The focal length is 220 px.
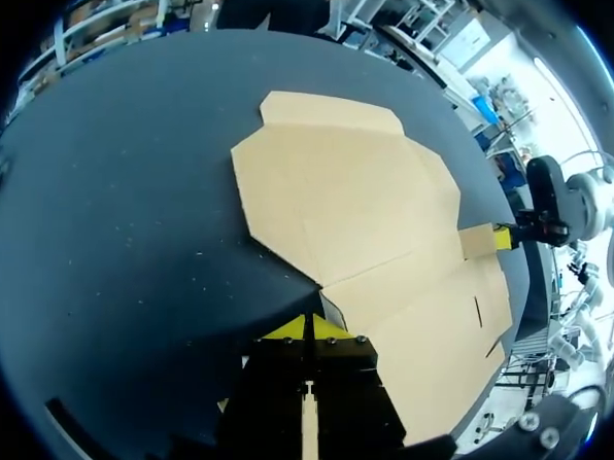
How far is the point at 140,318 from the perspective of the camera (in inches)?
3.51

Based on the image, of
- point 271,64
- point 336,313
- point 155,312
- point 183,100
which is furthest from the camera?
point 271,64

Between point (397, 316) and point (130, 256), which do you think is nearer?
point (130, 256)

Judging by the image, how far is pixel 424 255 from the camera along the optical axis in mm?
181

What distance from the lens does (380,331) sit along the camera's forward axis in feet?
0.46

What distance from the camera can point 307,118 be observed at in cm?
18.9

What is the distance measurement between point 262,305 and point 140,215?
98 mm

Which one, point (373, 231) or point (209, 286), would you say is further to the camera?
point (373, 231)

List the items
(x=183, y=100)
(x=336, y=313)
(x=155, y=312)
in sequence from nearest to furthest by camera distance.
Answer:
(x=155, y=312), (x=336, y=313), (x=183, y=100)

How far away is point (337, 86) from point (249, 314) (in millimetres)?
279

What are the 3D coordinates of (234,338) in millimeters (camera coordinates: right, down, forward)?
(-41, 61, 106)

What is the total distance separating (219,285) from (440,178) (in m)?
0.27

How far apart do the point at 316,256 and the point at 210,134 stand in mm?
125

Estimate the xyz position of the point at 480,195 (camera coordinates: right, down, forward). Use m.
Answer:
(0.323, -0.071, 0.306)

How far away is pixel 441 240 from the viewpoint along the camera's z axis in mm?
200

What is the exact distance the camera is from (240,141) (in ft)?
0.51

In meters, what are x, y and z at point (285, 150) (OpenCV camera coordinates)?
(-0.017, -0.063, 0.164)

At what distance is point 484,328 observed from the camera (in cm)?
18.9

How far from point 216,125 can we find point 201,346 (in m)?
0.16

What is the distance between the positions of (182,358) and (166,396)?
3.0 cm

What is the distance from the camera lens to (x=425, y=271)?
0.578ft

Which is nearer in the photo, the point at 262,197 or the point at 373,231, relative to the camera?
the point at 262,197

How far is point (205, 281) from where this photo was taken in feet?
0.37
